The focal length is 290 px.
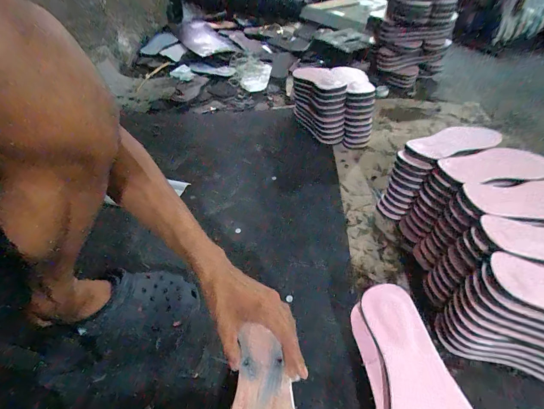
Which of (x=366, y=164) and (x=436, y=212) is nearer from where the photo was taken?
(x=436, y=212)

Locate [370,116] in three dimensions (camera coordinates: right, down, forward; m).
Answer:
(0.263, -0.233, 0.762)

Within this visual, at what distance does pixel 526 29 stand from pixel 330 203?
46.91 inches

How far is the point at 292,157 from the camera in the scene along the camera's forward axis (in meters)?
0.903

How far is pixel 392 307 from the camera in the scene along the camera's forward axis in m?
0.393

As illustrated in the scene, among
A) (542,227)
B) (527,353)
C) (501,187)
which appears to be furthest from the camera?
(501,187)

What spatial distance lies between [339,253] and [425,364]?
26.4cm

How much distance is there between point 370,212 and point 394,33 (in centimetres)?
74.4

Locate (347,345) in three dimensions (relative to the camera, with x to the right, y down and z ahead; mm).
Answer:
(124, 229, 469)

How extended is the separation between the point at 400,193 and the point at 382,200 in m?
0.057

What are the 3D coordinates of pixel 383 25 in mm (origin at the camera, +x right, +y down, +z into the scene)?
(396, -631, 1016)

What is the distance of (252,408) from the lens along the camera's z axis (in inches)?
13.86

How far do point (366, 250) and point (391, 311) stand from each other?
0.206m

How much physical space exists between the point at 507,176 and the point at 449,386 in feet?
1.261

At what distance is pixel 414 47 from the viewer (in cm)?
104.9

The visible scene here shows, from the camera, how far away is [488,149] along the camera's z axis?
564 mm

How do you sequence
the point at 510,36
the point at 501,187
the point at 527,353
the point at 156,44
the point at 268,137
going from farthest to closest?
the point at 156,44, the point at 510,36, the point at 268,137, the point at 501,187, the point at 527,353

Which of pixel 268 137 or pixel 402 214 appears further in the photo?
pixel 268 137

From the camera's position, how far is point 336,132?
80.9 cm

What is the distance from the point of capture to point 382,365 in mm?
375

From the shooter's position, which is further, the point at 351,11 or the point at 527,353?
the point at 351,11

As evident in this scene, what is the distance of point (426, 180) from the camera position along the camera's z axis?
54.5 centimetres

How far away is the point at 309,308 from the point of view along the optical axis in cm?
52.6
